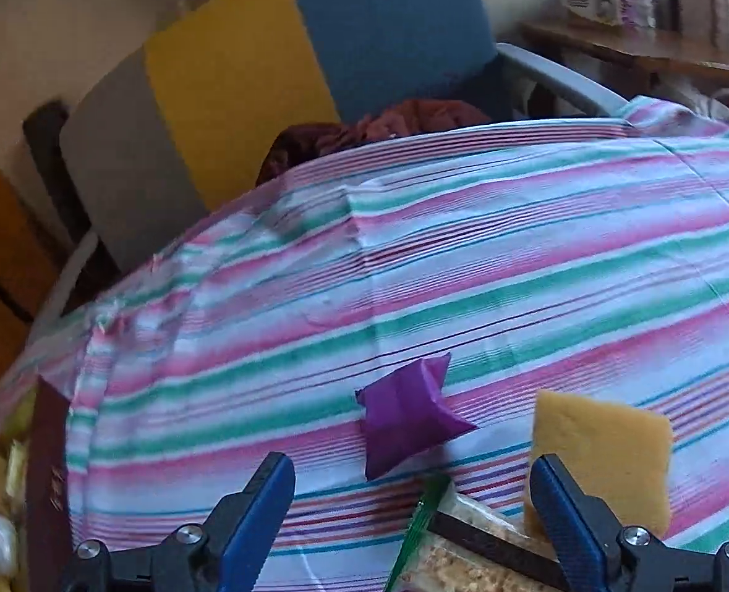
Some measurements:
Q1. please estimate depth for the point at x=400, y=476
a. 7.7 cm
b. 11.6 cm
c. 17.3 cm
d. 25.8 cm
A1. c

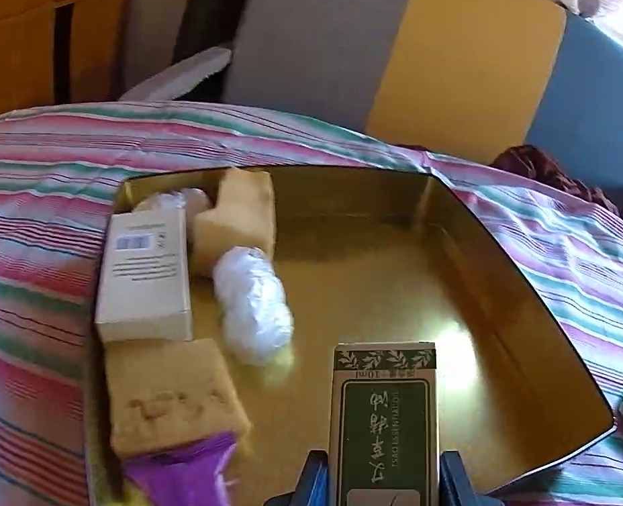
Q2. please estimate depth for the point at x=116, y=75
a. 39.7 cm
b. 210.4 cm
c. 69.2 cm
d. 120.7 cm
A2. d

